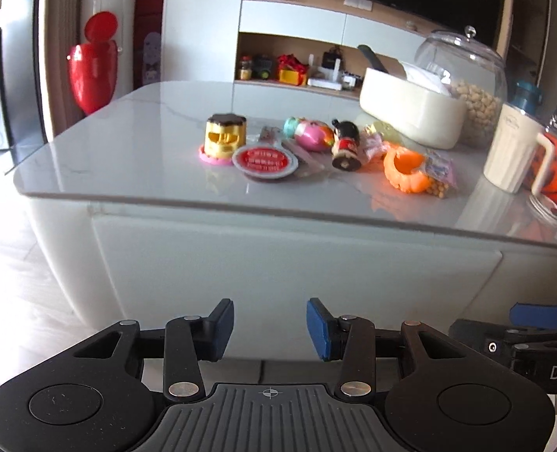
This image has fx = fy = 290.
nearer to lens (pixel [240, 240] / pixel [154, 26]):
Pixel [240, 240]
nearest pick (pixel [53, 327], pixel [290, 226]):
Pixel [290, 226]
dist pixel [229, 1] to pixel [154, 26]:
55.7 centimetres
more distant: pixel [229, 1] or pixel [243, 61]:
Pixel [243, 61]
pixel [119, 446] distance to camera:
3.7 centimetres
